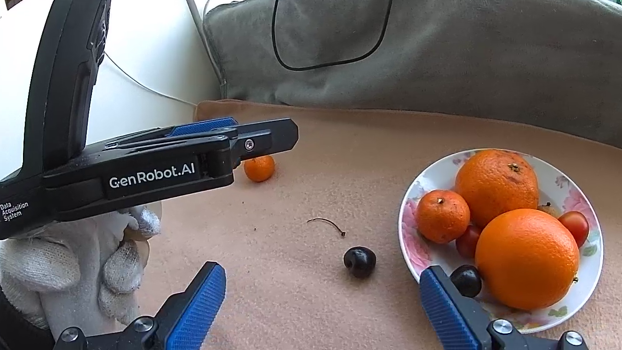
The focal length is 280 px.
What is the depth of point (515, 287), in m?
0.131
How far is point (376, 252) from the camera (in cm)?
23.1
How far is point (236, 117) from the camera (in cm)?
47.2
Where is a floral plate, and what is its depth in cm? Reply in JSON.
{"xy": [559, 190], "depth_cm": 19.0}
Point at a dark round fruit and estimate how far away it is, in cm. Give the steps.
Position in the image: (360, 259)
Edge pixels: (344, 254), (373, 268)
Apparent size = √((373 - 344)² + (268 - 254)²) = 32 px
Real size ≈ 2.5 cm
Distance = focal length × real size / apparent size = 280 × 2.5 / 32 = 21.9 cm
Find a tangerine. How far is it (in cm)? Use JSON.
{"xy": [526, 257], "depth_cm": 12.7}
